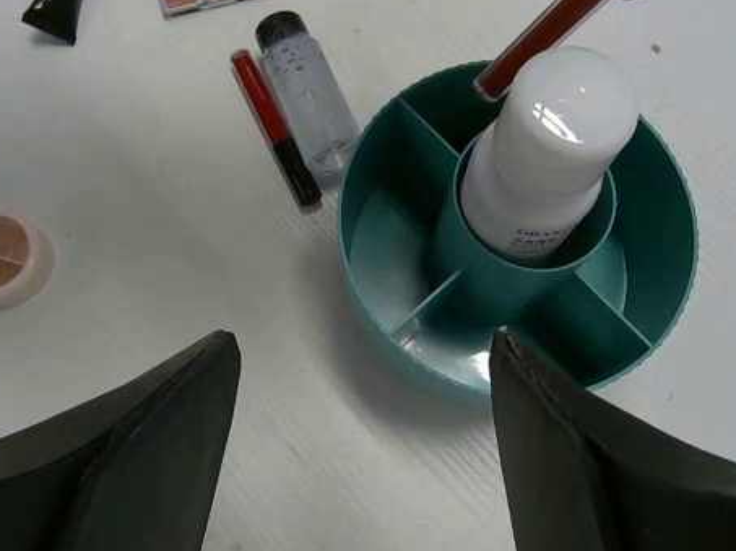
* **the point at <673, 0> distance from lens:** 40 cm.
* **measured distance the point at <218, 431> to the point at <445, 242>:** 15 cm.
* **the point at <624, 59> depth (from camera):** 39 cm.
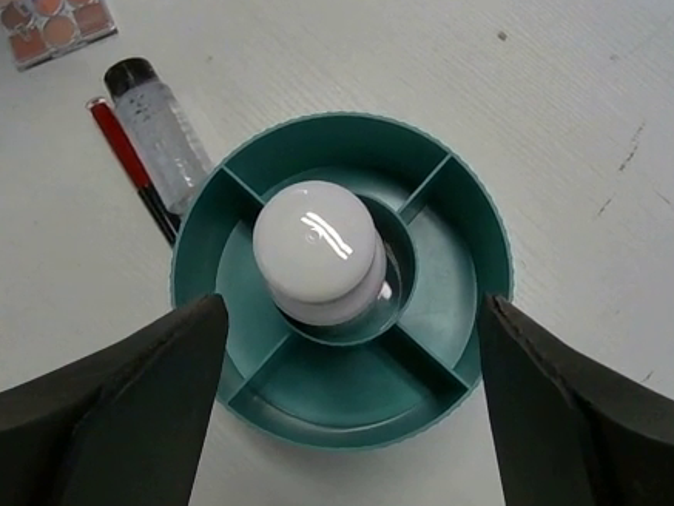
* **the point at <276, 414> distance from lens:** 30 cm.
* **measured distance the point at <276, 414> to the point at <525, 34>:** 28 cm.
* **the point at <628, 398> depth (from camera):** 8 cm.
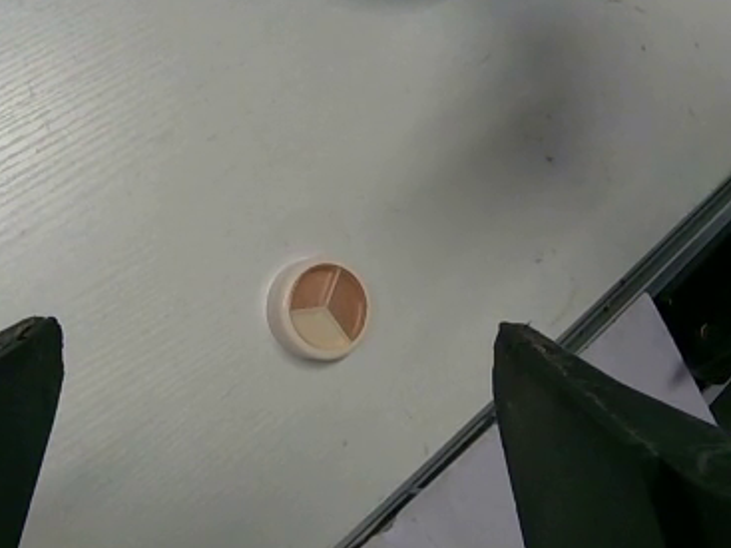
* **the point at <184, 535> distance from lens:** 34 cm.
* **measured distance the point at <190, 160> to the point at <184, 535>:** 17 cm.
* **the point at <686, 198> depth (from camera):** 52 cm.
